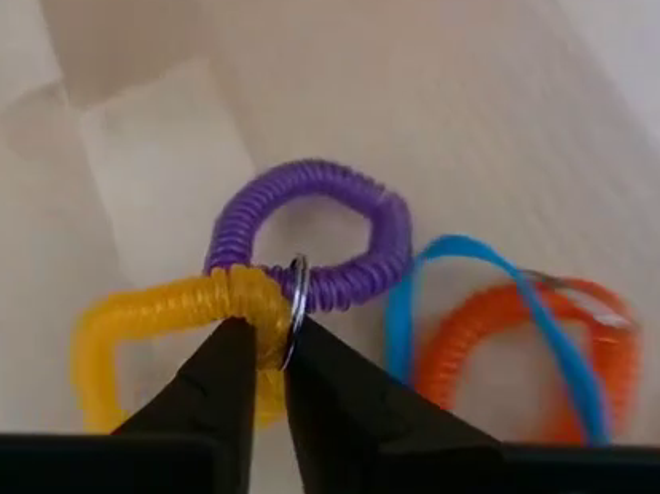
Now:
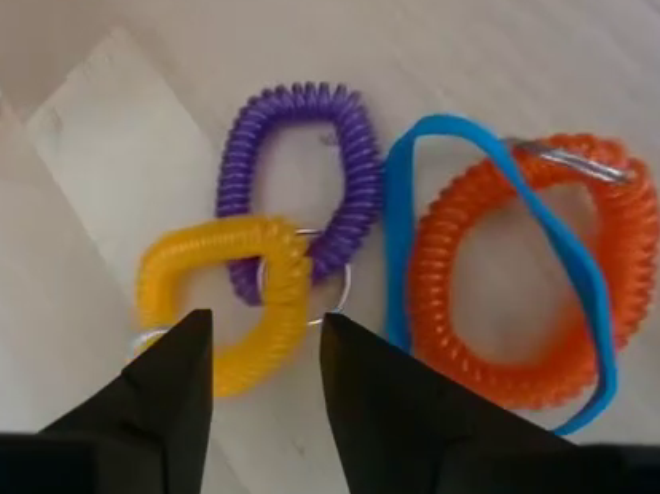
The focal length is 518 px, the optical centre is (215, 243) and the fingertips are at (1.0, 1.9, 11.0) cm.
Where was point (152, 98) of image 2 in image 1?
[213, 129]
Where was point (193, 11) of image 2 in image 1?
[275, 68]
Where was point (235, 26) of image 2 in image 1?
[308, 93]
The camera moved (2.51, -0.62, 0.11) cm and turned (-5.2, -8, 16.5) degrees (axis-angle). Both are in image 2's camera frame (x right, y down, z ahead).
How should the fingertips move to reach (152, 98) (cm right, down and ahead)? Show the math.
In image 1: (213, 129)
Lens distortion: small
Without the rotation = (213, 129) rotated by (5.2, 8, -16.5) degrees = (245, 73)
Parallax in x = 245 - 152 = 93 px
Pixels from centre = 245 - 215 = 30 px
Depth = (focal length × move right - pixels from centre × move ahead) / parallax = (518 × 2.51 - 30 × 0.11) / 93 = (1300.18 - 3.3) / 93 = 1296.88 / 93 = 13.9 cm
Right of the camera = (x - centre x) × depth / focal length = (152 - 215) × 13.9 / 518 = -1.7 cm
Down from the camera = (y - centre y) × depth / focal length = (98 - 243) × 13.9 / 518 = -3.9 cm
Offset = (right, down, depth) - fingertips = (-1.7, -3.9, 13.9) - (1.0, 1.9, 11.0) = (-2.7, -5.8, 2.9) cm
If I closed now, would that point be between the fingertips? no
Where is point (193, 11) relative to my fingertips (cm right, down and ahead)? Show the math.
In image 1: (275, 68)
Lens distortion: small
Without the rotation = (275, 68) rotated by (5.2, 8, -16.5) degrees = (290, -11)
Parallax in x = 290 - 193 = 97 px
Pixels from centre = 290 - 215 = 75 px
Depth = (focal length × move right - pixels from centre × move ahead) / parallax = (518 × 2.51 - 75 × 0.11) / 97 = (1300.18 - 8.25) / 97 = 1291.93 / 97 = 13.3 cm
Right of the camera = (x - centre x) × depth / focal length = (193 - 215) × 13.3 / 518 = -0.6 cm
Down from the camera = (y - centre y) × depth / focal length = (11 - 243) × 13.3 / 518 = -6.0 cm
Offset = (right, down, depth) - fingertips = (-0.6, -6.0, 13.3) - (1.0, 1.9, 11.0) = (-1.6, -7.9, 2.3) cm
If I closed now, would that point be between the fingertips? no
